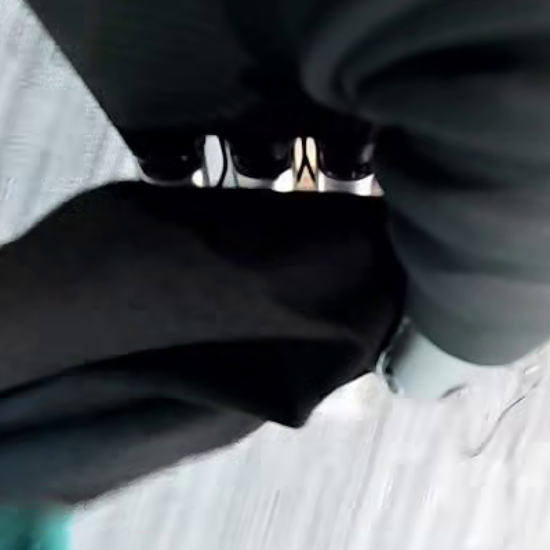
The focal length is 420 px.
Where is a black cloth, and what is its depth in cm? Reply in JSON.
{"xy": [156, 321], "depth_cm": 8.9}
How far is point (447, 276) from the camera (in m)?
0.073
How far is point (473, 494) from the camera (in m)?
1.199
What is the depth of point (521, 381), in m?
1.245
